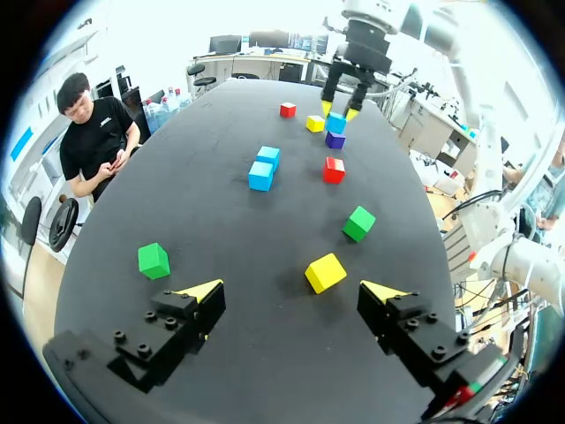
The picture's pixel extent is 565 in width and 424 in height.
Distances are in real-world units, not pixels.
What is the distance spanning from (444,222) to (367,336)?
6.053ft

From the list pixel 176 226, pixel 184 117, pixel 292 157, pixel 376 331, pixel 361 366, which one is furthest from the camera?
pixel 184 117

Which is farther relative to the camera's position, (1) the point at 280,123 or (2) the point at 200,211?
(1) the point at 280,123

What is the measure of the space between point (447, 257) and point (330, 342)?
0.261 m

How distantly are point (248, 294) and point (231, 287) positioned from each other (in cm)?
2.1

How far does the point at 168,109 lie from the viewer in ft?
4.268

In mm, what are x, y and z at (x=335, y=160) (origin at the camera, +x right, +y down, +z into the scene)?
(74, -93, 296)

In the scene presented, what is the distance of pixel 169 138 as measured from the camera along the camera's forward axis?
34.4 cm

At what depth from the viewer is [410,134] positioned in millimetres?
1654

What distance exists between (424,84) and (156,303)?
2.457 meters

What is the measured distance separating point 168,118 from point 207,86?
100.2 centimetres

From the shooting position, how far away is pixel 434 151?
154.2 centimetres

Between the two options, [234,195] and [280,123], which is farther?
[280,123]

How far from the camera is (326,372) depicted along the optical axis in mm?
142

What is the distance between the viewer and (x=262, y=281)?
198mm

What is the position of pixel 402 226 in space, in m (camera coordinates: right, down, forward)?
(0.185, 0.018, 0.270)

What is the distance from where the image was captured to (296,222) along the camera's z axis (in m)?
0.251

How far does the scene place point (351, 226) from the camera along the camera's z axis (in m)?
0.235

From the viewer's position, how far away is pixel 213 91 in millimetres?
551

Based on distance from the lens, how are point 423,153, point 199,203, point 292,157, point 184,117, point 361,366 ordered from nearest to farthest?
point 361,366, point 199,203, point 292,157, point 184,117, point 423,153

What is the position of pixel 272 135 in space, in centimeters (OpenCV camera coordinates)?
(-4.0, -17.3, 37.2)

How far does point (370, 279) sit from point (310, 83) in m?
2.570

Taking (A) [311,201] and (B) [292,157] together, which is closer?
(A) [311,201]
